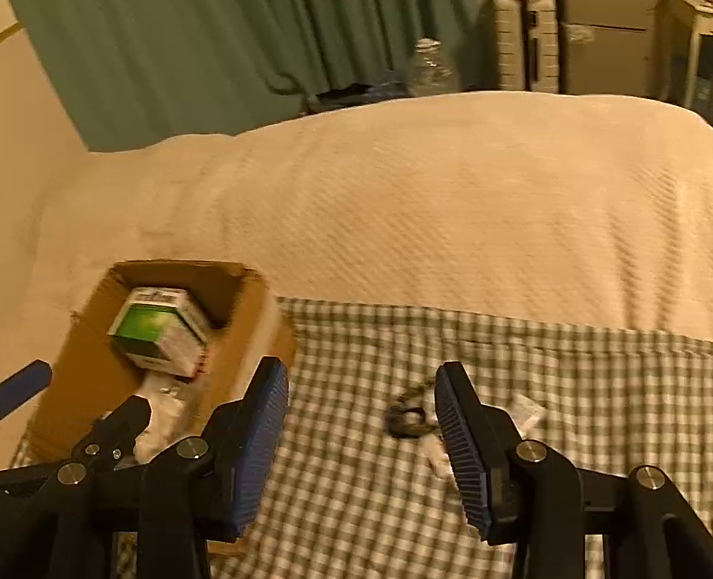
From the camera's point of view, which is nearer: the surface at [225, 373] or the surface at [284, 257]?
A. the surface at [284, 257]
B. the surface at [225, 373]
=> B.
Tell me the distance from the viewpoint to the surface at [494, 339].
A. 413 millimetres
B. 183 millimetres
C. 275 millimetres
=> A.
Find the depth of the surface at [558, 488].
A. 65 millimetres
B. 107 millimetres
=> A.
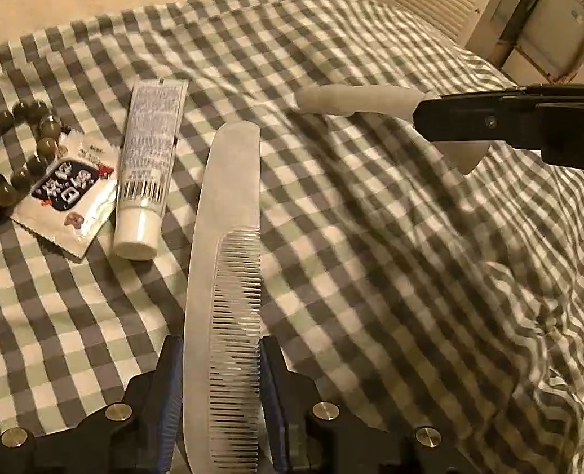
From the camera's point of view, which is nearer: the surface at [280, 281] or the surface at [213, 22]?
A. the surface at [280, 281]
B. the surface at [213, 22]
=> A.
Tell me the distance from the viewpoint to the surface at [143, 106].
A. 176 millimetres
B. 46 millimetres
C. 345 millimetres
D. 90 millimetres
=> A.
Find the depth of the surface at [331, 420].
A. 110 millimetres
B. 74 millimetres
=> B.
